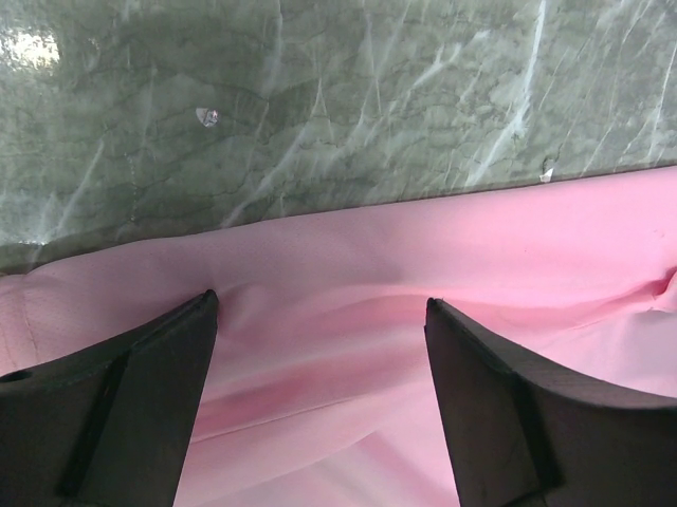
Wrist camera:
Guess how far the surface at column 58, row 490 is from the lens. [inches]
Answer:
2.8 in
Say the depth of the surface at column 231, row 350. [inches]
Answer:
6.8 in
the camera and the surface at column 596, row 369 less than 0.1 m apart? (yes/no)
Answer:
No
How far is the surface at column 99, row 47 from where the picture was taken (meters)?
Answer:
0.120 m
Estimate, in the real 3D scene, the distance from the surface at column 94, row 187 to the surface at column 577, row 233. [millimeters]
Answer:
252 mm
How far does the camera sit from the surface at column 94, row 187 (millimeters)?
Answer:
133 mm
